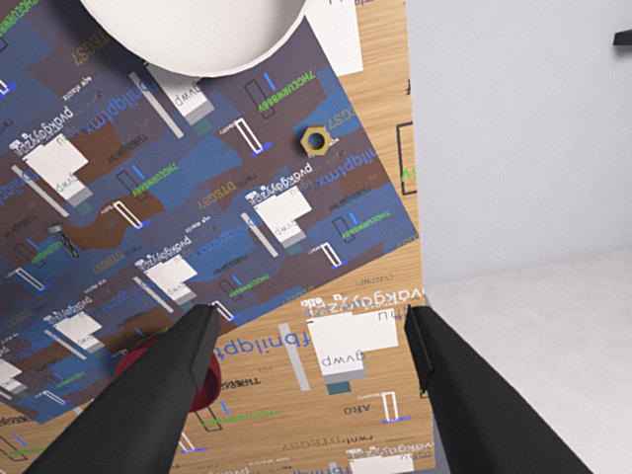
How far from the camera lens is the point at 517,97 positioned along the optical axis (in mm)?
1086

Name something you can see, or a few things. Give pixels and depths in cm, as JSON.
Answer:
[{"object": "nut", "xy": [316, 149], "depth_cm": 32.6}, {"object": "bolt", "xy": [63, 238], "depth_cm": 36.7}]

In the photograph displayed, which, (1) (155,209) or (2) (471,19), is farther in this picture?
(2) (471,19)

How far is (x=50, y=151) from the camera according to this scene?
0.330m

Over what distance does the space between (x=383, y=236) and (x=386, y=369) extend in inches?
9.23

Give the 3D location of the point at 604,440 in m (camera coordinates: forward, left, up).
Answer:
(0.836, -0.719, -0.507)

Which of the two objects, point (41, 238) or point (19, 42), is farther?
point (41, 238)

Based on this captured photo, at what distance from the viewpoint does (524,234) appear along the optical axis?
1344 millimetres

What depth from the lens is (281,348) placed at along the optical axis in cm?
47.7

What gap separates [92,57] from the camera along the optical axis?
292 millimetres

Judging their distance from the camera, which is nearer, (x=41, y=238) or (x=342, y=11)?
(x=342, y=11)

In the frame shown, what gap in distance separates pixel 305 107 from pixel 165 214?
19.0 cm

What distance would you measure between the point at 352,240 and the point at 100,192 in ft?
0.904

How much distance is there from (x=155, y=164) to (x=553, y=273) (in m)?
1.533

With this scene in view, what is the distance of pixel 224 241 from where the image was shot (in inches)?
15.20

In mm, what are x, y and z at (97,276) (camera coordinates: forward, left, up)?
(405, 263, -47)

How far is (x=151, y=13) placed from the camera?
0.864 feet

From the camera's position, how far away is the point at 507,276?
4.577ft
